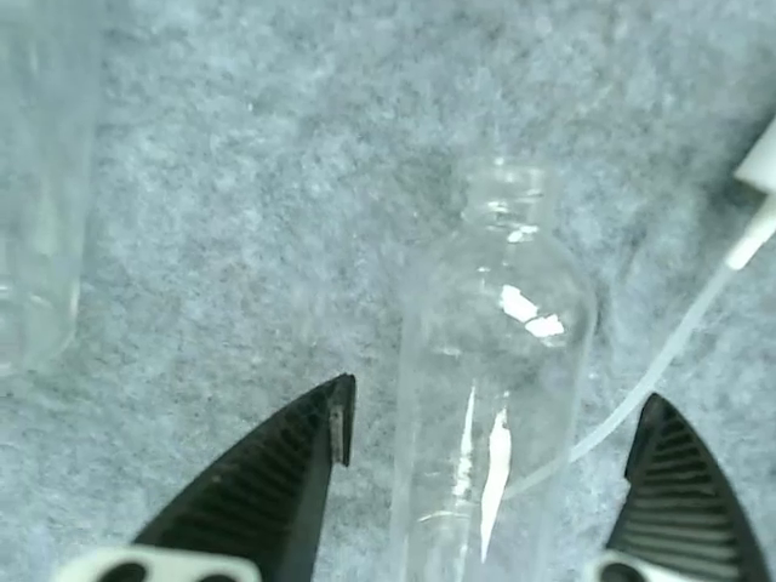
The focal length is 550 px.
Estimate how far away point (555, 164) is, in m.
0.13
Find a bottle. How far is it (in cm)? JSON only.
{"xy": [500, 312], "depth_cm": 14.0}
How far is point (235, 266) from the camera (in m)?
0.14
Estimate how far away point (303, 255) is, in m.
0.14
